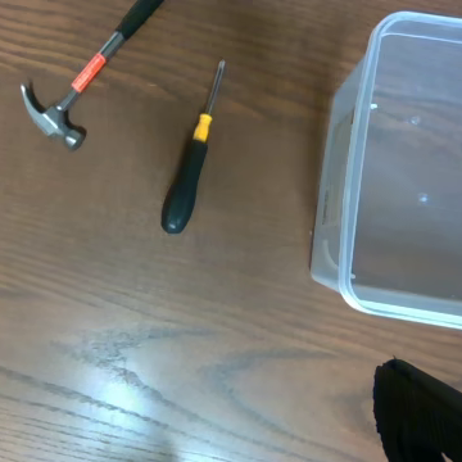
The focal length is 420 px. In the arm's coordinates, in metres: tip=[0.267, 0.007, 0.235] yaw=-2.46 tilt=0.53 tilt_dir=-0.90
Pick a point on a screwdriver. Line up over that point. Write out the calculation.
Screwdriver: pixel (177, 211)
Going straight down, the gripper lands at: (170, 294)
Gap right in the image ~ 0.005 m
Gap up in the image ~ 0.067 m
Image right, in the arm's axes = (cos(yaw), sin(yaw)) = (cos(-2.46), sin(-2.46)) = (-0.777, -0.630)
Image up, in the arm's axes = (-sin(yaw), cos(yaw)) = (0.630, -0.777)
Move = gap right * image right + gap up * image up = 0.005 * (-0.777, -0.630) + 0.067 * (0.630, -0.777) = (0.038, -0.055) m
New position = tip + move = (0.267, 0.007) + (0.038, -0.055) = (0.305, -0.048) m
Length of the move = sqrt(0.038**2 + (-0.055)**2) = 0.067 m
Lined up before the move (within 0.02 m)? 0.067 >= 0.02, so no
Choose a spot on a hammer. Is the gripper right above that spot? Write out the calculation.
Hammer: pixel (49, 117)
Going straight down, the gripper lands at: (170, 294)
Gap right in the image ~ -0.101 m
Gap up in the image ~ 0.144 m
Image right, in the arm's axes = (cos(yaw), sin(yaw)) = (cos(-2.46), sin(-2.46)) = (-0.777, -0.630)
Image up, in the arm's axes = (-sin(yaw), cos(yaw)) = (0.630, -0.777)
Move = gap right * image right + gap up * image up = -0.101 * (-0.777, -0.630) + 0.144 * (0.630, -0.777) = (0.169, -0.048) m
New position = tip + move = (0.267, 0.007) + (0.169, -0.048) = (0.436, -0.041) m
Length of the move = sqrt(0.169**2 + (-0.048)**2) = 0.176 m
Lined up (within 0.02 m)? 0.176 >= 0.02, so no
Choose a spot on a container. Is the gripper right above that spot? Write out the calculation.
Container: pixel (448, 230)
Going straight down, the gripper lands at: (170, 294)
Gap right in the image ~ 0.228 m
Gap up in the image ~ 0.056 m
Image right, in the arm's axes = (cos(yaw), sin(yaw)) = (cos(-2.46), sin(-2.46)) = (-0.777, -0.630)
Image up, in the arm's axes = (-sin(yaw), cos(yaw)) = (0.630, -0.777)
Move = gap right * image right + gap up * image up = 0.228 * (-0.777, -0.630) + 0.056 * (0.630, -0.777) = (-0.142, -0.187) m
New position = tip + move = (0.267, 0.007) + (-0.142, -0.187) = (0.125, -0.180) m
Length of the move = sqrt((-0.142)**2 + (-0.187)**2) = 0.235 m
Lined up (within 0.02 m)? 0.235 >= 0.02, so no
